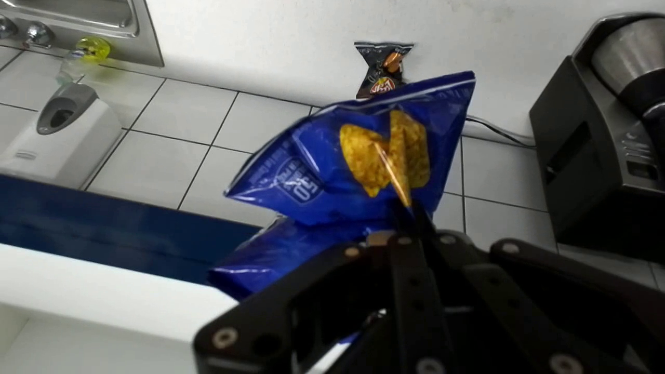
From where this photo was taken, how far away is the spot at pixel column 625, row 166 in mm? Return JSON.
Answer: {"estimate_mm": 531}
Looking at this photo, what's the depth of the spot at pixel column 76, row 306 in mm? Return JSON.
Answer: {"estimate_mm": 523}
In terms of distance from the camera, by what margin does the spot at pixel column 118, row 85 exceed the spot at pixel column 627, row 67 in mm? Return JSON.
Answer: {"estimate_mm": 302}
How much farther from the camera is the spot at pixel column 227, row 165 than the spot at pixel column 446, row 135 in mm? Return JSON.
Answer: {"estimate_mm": 630}
